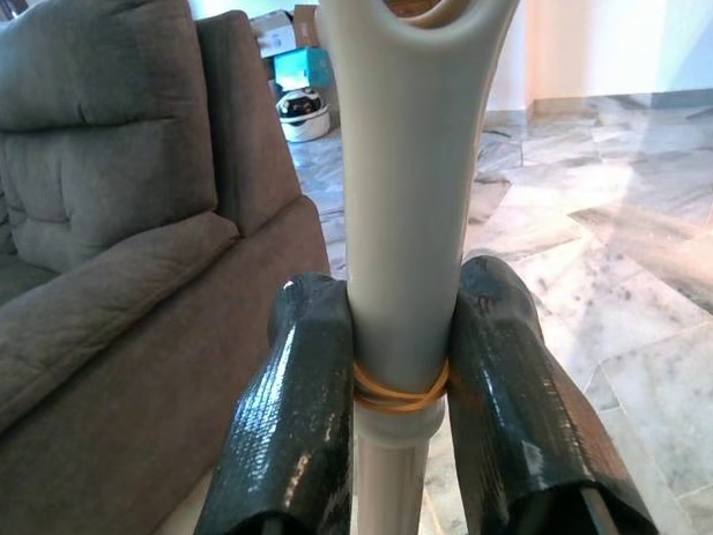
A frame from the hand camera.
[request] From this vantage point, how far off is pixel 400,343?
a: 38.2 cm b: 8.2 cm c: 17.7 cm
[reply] b
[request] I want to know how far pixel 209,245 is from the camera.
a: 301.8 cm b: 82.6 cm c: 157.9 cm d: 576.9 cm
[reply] b
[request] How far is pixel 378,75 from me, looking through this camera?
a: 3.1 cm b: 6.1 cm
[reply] b
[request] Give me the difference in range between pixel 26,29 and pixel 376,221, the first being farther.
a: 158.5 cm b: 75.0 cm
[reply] b
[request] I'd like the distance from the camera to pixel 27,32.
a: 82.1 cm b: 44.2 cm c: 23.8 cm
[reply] a
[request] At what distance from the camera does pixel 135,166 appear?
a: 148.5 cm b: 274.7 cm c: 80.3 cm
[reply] c
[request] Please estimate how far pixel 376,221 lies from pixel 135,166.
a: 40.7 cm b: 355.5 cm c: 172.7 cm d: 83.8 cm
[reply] d
